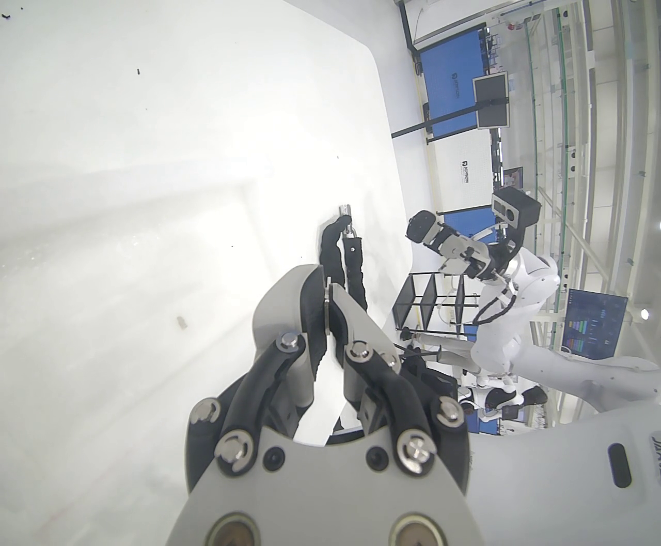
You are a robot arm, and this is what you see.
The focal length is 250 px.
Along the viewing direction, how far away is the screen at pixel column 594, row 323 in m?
3.7

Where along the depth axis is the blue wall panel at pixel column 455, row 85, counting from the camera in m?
3.3

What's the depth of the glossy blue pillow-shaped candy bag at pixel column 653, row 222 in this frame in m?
not in view

